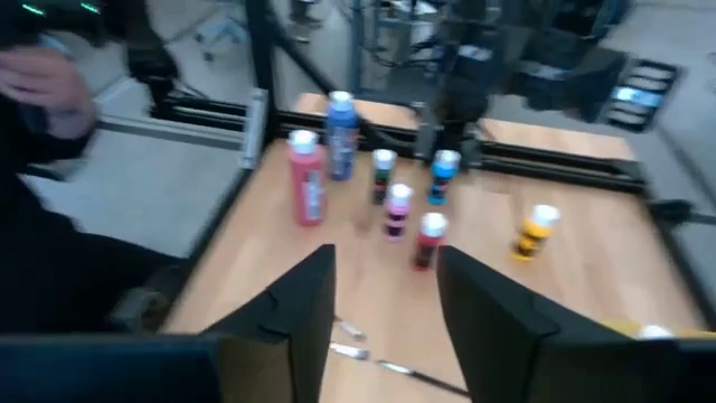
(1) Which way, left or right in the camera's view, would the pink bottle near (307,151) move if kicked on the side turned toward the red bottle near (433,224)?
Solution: left
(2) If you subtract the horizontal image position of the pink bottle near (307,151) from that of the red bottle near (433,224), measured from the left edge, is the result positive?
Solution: yes
